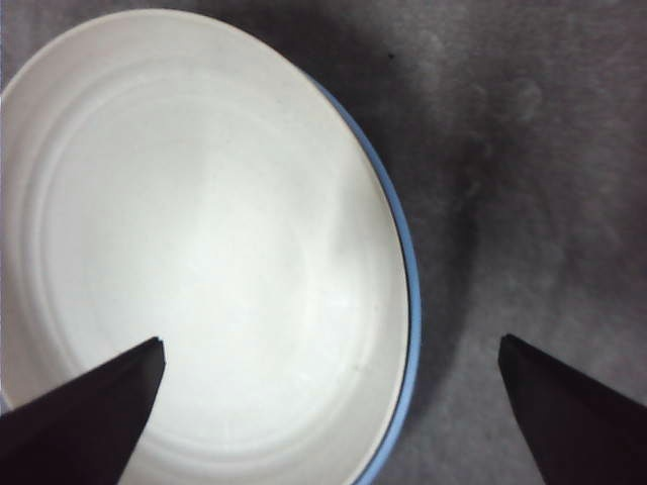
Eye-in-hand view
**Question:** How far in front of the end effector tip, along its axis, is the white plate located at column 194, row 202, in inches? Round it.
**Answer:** about 3 in

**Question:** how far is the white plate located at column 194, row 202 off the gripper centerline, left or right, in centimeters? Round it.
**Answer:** 6 cm left

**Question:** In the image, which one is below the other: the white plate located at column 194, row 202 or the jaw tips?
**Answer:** the jaw tips

